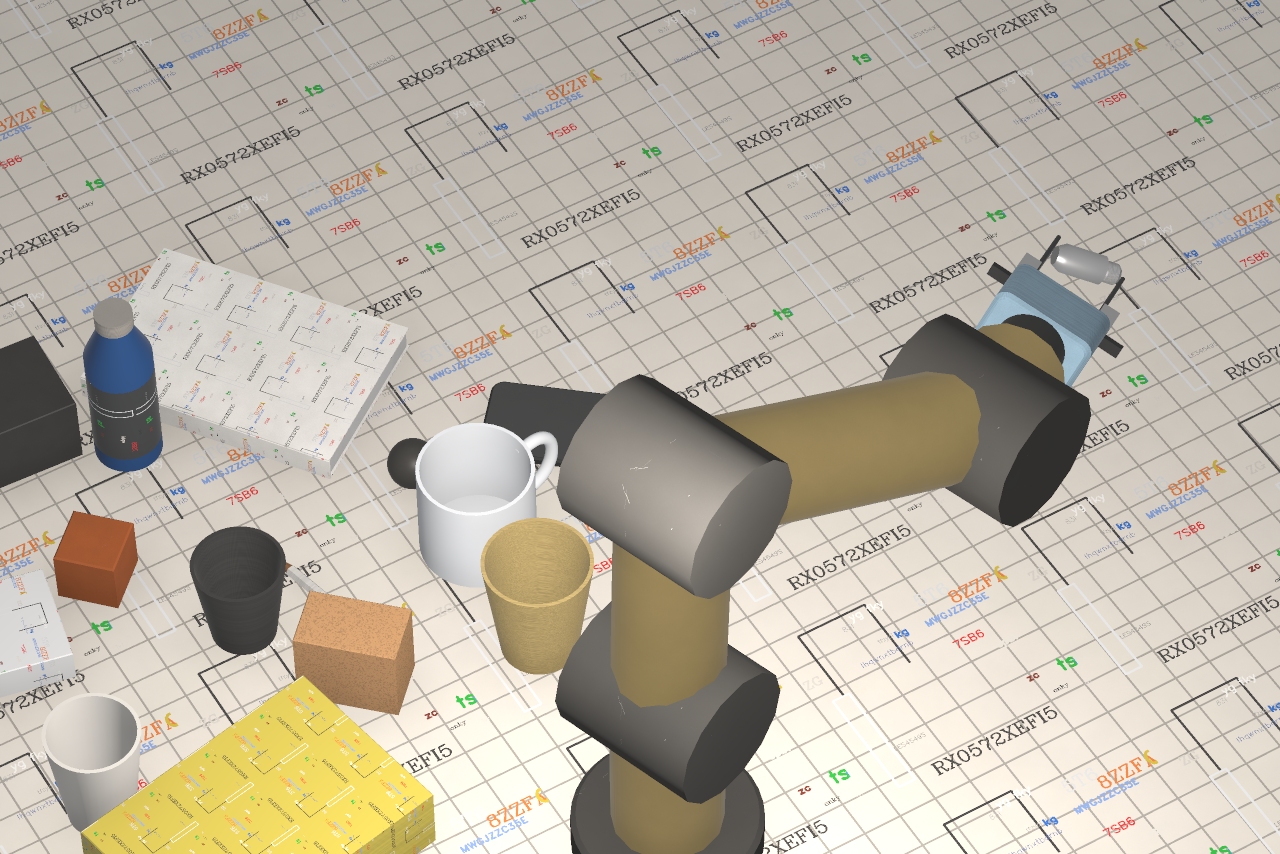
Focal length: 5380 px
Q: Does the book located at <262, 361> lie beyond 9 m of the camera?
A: No.
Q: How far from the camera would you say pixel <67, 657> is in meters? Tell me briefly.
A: It's 4.04 m away.
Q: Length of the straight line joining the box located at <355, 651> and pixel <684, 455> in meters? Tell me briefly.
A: My estimate is 0.48 m.
